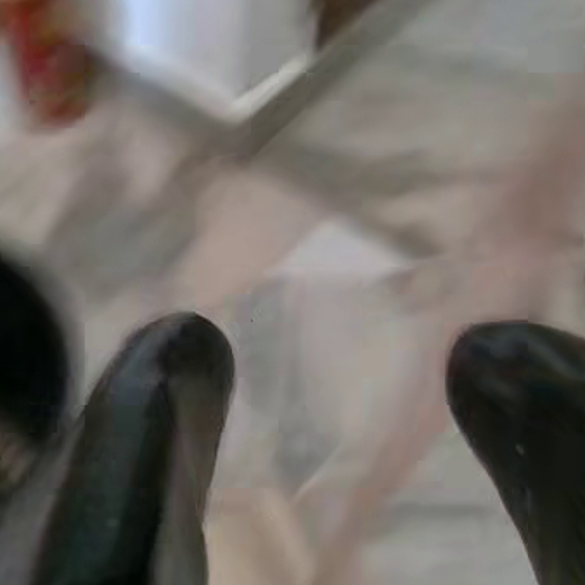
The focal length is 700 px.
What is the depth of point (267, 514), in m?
0.768
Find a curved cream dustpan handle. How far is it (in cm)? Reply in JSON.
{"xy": [537, 218], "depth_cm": 97.0}
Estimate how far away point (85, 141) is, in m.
1.006
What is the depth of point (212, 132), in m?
0.967
